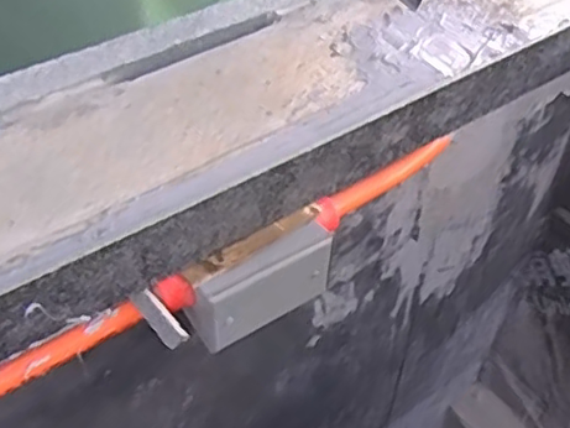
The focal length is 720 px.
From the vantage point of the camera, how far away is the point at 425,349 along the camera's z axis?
3.582 ft

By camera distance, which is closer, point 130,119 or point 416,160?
point 130,119

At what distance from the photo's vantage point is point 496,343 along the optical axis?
126.0 centimetres

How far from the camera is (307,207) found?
0.60 metres

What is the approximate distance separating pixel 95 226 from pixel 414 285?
0.49 metres

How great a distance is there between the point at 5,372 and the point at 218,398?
0.30m

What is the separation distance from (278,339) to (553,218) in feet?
1.57

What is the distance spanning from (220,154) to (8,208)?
0.16 metres

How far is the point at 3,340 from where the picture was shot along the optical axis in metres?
0.47

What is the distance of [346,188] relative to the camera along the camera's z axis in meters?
0.62

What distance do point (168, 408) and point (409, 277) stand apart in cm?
33.0

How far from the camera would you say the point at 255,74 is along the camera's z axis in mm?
644

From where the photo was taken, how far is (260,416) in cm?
87.8

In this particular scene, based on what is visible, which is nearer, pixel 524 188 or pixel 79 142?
pixel 79 142

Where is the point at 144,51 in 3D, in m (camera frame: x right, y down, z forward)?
(-0.126, -0.146, 0.650)

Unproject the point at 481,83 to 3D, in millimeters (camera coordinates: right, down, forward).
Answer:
(174, -115, 638)

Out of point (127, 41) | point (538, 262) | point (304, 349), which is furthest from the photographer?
point (538, 262)

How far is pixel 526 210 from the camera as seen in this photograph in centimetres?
96.0

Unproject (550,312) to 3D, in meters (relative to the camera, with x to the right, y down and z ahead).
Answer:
(0.410, 0.152, 1.114)

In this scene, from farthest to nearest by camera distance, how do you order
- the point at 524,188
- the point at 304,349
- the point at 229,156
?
the point at 524,188, the point at 304,349, the point at 229,156

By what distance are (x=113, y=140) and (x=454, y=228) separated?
448 millimetres

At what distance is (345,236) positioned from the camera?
0.72 m

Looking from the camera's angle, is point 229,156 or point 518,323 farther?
point 518,323
